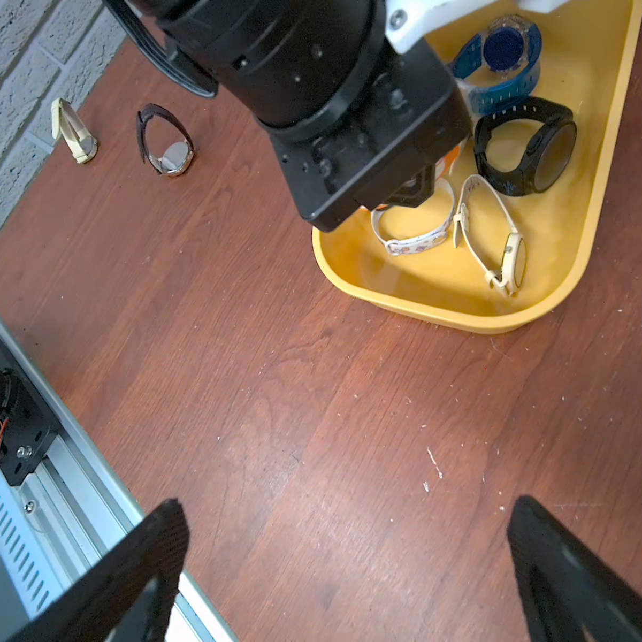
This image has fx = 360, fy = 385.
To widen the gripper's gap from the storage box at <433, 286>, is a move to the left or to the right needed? left
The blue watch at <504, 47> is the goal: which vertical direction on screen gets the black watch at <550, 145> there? up
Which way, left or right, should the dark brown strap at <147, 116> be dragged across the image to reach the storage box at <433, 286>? right
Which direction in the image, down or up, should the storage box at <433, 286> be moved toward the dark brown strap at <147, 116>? up
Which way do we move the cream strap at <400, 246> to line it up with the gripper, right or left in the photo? left
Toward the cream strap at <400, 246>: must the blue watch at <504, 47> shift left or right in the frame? left
